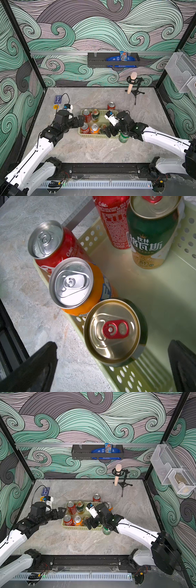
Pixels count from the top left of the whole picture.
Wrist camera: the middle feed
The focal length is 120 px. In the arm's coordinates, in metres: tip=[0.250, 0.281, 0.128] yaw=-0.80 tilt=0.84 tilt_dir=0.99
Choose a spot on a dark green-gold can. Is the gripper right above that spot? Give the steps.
Dark green-gold can: pixel (113, 330)
Spot straight below the gripper: (118, 364)
Offset right in the picture: about -0.004 m
Offset up in the picture: about 0.026 m
Picture right, in the arm's axes = (cos(yaw), sin(yaw)) = (cos(-0.80), sin(-0.80)) = (0.697, -0.717)
Picture up, in the arm's axes = (-sin(yaw), cos(yaw)) = (0.717, 0.697)
Move = offset right * picture right + offset up * picture up = -0.004 * (0.697, -0.717) + 0.026 * (0.717, 0.697) = (0.016, 0.021) m
Goal = tip + move = (0.250, 0.281) + (0.016, 0.021) = (0.266, 0.302) m
Length of the move = sqrt(0.016^2 + 0.021^2) = 0.026 m
Lined up (within 0.02 m)? 0.026 >= 0.02, so no
